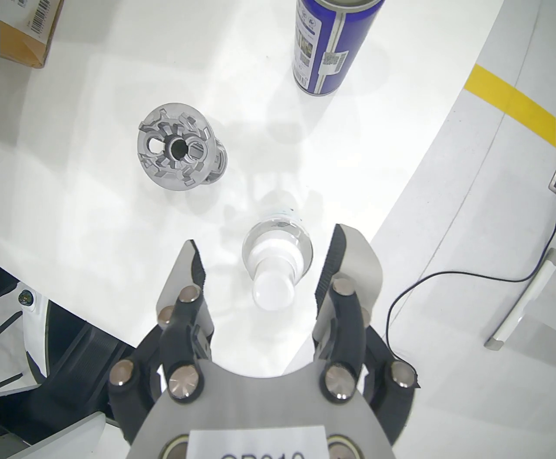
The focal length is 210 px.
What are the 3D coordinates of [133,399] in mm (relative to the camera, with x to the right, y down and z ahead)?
(-42, 53, 61)

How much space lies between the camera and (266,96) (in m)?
0.182

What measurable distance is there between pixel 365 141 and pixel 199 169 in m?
0.145

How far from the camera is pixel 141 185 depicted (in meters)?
0.210

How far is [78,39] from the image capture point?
182 millimetres

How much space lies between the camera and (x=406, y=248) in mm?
776

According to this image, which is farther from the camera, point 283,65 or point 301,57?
point 283,65

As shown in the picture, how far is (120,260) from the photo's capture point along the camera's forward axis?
0.760 feet

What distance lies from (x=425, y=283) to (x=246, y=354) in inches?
33.07

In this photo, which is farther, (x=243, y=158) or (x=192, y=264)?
(x=243, y=158)

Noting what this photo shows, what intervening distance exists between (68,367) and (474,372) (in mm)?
1549

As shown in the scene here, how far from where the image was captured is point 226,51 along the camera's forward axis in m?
0.177

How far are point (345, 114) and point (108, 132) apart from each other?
228 millimetres

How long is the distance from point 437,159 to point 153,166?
0.916 metres

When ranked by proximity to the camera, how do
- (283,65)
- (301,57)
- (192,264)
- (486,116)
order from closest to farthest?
(192,264)
(301,57)
(283,65)
(486,116)

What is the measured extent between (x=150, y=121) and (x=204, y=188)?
0.078m

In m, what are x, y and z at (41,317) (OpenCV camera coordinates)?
(-0.642, 0.252, 0.544)

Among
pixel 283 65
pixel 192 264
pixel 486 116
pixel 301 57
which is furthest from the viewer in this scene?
pixel 486 116

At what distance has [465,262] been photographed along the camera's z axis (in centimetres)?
77.4

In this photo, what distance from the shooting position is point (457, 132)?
0.703 m

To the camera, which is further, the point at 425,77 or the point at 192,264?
the point at 425,77

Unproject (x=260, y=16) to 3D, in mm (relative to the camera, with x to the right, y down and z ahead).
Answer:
(-9, -181, 168)

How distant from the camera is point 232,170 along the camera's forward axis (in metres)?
0.199
